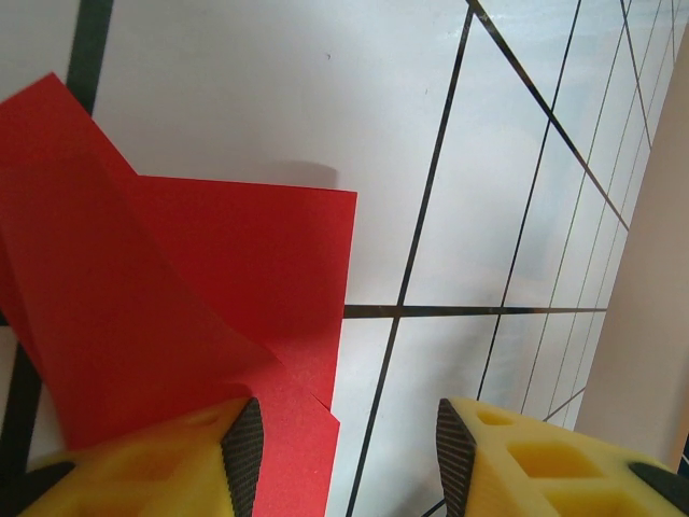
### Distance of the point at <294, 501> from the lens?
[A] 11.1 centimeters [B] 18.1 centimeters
[A] 11.1 centimeters

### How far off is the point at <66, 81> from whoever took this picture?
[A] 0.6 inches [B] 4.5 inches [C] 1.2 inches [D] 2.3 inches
[D] 2.3 inches

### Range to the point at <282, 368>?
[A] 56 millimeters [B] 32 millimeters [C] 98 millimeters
[C] 98 millimeters

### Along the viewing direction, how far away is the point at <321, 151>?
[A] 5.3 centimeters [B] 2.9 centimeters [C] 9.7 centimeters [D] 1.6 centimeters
[C] 9.7 centimeters

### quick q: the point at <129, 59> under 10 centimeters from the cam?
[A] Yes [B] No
[A] Yes

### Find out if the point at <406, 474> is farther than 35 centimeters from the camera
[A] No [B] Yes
[A] No

